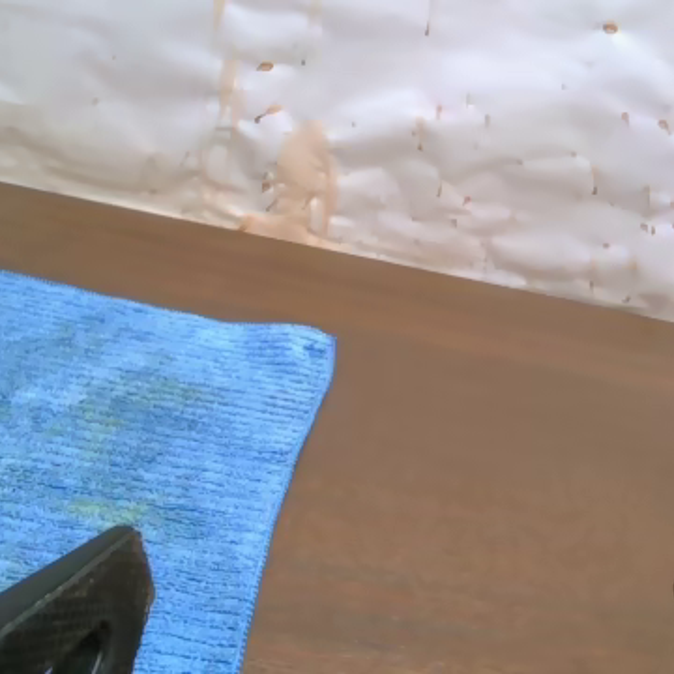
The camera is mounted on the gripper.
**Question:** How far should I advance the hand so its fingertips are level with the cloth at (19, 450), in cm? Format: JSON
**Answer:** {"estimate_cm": 17.5}

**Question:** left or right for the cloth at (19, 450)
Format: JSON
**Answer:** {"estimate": "left"}

